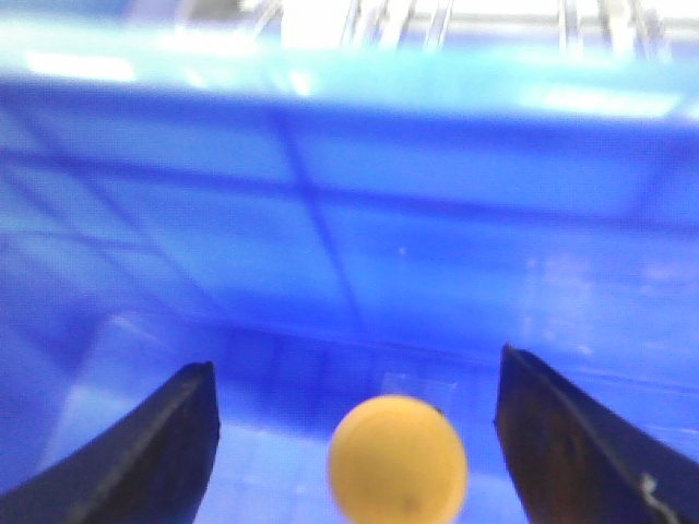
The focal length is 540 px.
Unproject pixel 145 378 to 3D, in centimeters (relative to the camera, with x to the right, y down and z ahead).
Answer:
(-9.2, 5.9, 24.9)

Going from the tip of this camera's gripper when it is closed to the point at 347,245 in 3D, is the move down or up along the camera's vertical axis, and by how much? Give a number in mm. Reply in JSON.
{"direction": "up", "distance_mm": 33}

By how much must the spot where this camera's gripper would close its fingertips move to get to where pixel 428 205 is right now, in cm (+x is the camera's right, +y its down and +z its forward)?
(1.6, -4.2, 0.8)

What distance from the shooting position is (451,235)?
13.5 centimetres

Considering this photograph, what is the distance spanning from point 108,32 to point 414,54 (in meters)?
0.065

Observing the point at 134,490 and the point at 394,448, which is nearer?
the point at 134,490

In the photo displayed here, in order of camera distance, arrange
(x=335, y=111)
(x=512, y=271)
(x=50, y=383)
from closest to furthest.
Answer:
1. (x=335, y=111)
2. (x=512, y=271)
3. (x=50, y=383)

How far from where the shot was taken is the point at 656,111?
9.0 cm

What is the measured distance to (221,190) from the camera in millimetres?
139

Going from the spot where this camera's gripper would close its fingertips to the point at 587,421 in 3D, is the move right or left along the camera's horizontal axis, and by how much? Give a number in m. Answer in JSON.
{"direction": "right", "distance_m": 0.034}

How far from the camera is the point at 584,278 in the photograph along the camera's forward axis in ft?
0.467

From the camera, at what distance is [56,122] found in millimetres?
128

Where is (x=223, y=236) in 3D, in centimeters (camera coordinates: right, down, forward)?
(-3.8, -0.4, 16.5)

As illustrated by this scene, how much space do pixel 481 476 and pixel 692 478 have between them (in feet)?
0.524

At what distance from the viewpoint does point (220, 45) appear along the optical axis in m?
0.108

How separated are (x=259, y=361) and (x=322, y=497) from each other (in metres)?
0.063

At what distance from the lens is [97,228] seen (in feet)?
0.593

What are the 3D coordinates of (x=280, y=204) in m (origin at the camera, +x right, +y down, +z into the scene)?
(-0.017, -0.012, 0.139)

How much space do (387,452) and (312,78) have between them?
3.99 inches

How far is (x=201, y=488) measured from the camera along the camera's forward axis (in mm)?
105

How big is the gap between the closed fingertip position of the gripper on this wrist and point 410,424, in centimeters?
4.0

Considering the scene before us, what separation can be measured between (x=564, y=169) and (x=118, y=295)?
205 mm

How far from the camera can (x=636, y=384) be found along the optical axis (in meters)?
0.217

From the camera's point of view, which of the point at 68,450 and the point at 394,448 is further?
the point at 68,450

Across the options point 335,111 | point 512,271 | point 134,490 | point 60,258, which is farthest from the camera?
point 60,258

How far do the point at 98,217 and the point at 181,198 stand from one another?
0.042 meters

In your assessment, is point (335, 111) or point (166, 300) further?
point (166, 300)
